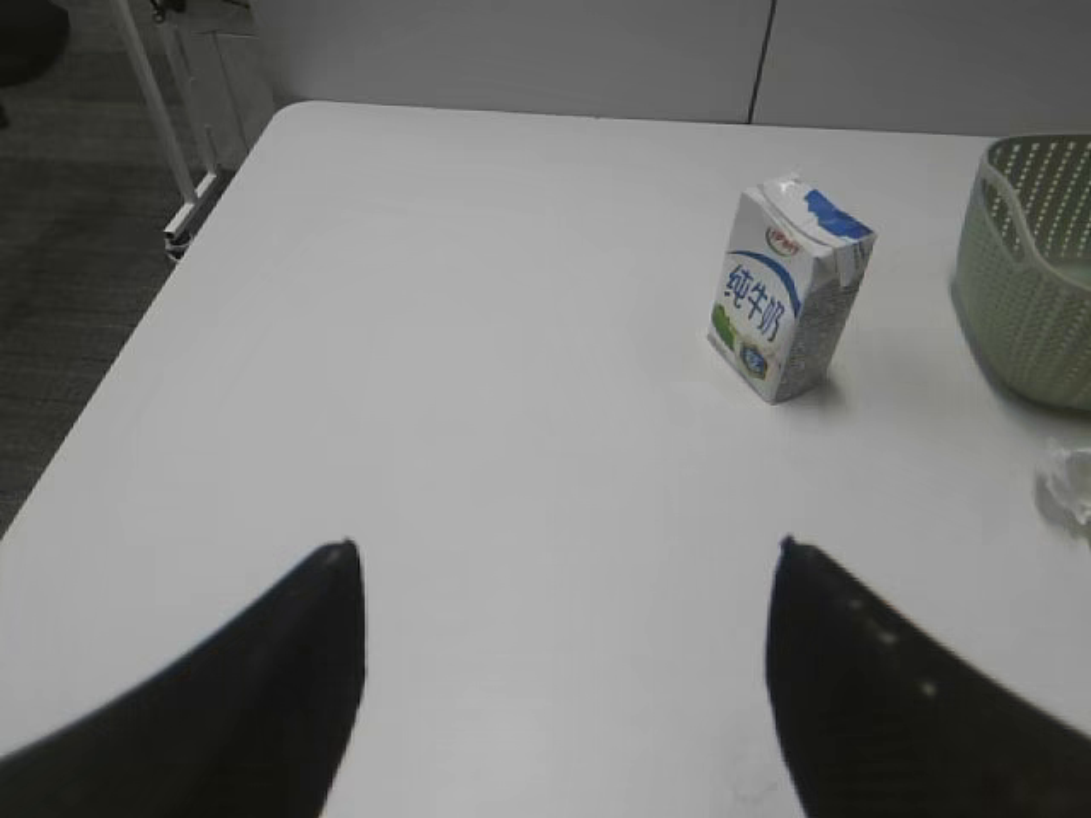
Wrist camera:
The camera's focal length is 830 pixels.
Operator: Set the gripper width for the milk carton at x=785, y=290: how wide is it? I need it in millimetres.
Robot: 74
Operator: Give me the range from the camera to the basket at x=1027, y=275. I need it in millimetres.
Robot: 434
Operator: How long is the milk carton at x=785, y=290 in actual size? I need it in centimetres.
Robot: 11.6
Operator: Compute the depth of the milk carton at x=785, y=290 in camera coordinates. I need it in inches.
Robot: 17.2
